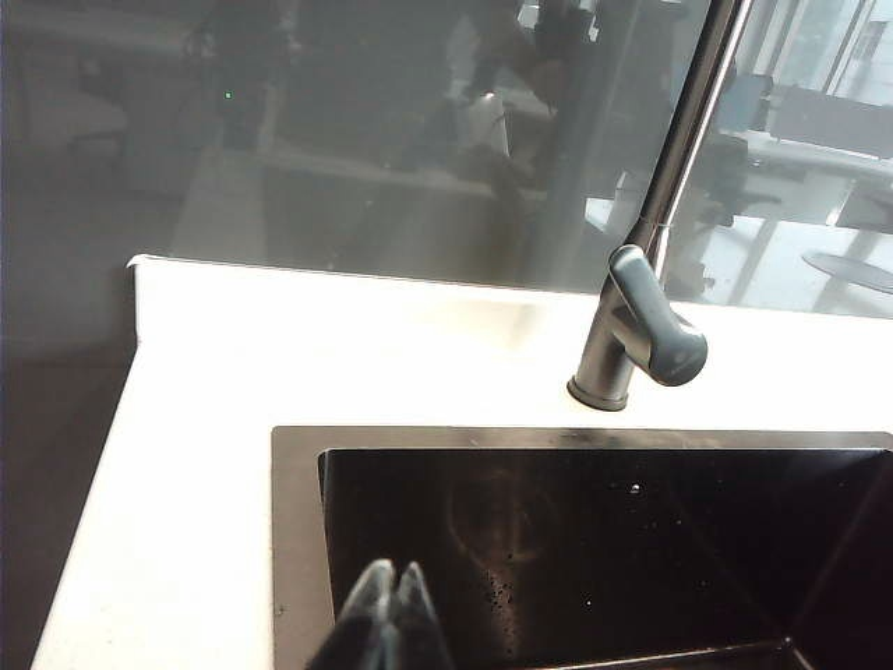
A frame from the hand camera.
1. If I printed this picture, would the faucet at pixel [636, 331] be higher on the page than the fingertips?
yes
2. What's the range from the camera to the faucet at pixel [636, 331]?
41.2 centimeters
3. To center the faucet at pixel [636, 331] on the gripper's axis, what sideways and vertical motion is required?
right 12.2 centimeters, then down 11.7 centimeters
